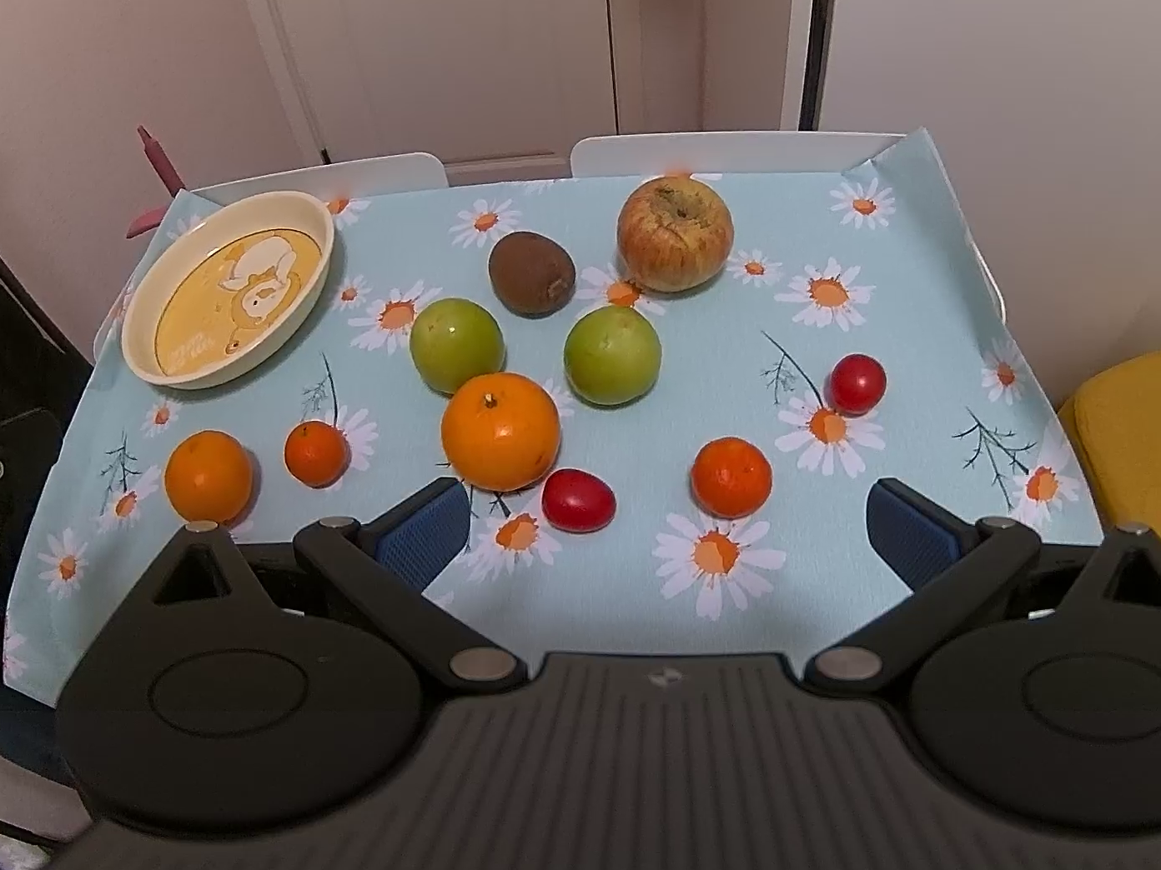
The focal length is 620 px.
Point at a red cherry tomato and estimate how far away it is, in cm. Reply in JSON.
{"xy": [856, 382], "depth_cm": 32.7}
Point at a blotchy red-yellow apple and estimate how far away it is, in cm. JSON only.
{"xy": [675, 228], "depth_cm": 35.8}
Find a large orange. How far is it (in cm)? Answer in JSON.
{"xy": [499, 423], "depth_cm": 28.6}
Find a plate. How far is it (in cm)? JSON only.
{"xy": [226, 296], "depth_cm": 40.4}
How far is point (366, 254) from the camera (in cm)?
43.5
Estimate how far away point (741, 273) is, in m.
0.413
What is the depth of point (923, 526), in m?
0.107
